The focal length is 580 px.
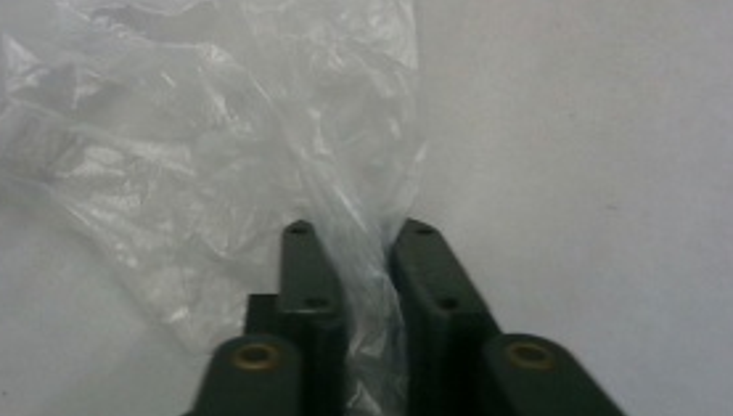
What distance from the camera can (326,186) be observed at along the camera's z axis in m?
0.098

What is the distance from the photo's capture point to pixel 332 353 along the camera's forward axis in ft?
0.241

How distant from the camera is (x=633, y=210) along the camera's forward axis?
0.412ft

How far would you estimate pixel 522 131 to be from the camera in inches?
5.09

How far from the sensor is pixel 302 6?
115 millimetres

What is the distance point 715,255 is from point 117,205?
0.118 meters

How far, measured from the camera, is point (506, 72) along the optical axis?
13.4cm

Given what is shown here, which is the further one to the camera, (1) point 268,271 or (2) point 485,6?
(2) point 485,6

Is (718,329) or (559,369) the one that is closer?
(559,369)

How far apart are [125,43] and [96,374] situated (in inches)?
2.45

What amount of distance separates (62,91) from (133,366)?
0.051 m

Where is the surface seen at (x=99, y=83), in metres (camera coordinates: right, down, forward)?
(-0.049, -0.023, 0.101)

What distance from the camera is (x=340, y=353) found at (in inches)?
2.92

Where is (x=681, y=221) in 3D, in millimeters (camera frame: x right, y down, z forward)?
(65, 3, 126)

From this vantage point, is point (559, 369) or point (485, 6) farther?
point (485, 6)

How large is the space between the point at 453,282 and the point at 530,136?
0.059m

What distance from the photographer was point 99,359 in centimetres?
10.1

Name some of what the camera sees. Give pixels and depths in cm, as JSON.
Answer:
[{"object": "bag", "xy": [175, 107], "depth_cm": 10.1}]
